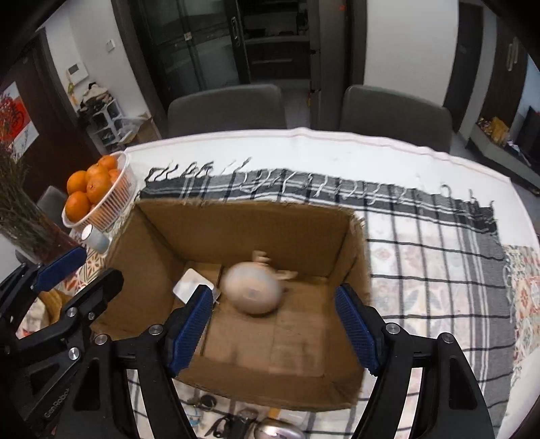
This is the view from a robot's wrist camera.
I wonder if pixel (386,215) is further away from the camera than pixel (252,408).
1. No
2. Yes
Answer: 2.
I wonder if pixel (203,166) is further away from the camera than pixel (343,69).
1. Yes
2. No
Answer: 2.
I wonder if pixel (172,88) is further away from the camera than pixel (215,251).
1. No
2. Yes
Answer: 2.
